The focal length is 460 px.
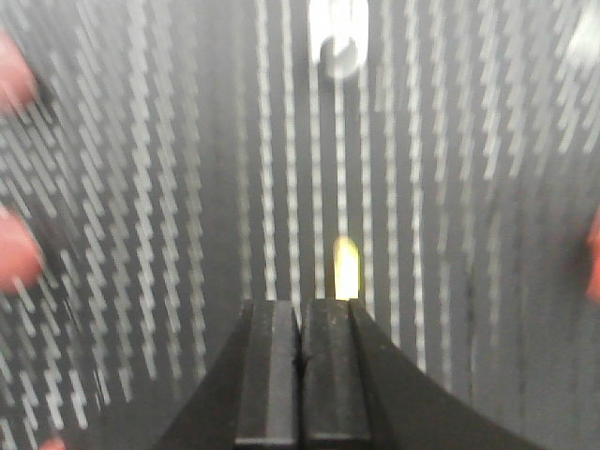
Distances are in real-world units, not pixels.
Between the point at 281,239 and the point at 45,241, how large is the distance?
0.503ft

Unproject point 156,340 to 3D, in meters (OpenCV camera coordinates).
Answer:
(-0.093, 0.085, 0.303)

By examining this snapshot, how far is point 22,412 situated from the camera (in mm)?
307

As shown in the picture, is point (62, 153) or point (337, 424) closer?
point (337, 424)

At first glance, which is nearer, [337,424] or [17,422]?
[337,424]

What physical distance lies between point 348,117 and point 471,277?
13.0cm

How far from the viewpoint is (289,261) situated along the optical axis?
0.983ft

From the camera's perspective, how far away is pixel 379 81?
0.972 ft

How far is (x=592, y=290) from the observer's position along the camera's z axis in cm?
29.7

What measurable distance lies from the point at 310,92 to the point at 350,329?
222mm

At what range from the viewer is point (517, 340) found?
0.983ft

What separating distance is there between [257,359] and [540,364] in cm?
27.9

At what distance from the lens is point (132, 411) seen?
0.305 metres

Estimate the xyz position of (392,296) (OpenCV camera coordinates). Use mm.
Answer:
(60, 56, 299)

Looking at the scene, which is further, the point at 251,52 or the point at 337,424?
the point at 251,52

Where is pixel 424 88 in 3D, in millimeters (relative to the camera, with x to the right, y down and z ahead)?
(79, -77, 296)

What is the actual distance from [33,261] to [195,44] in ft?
0.563

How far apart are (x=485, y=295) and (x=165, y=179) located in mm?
219

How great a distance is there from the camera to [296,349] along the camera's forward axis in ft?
0.299

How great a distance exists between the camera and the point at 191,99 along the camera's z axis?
300 mm

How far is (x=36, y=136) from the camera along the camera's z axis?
0.992 feet
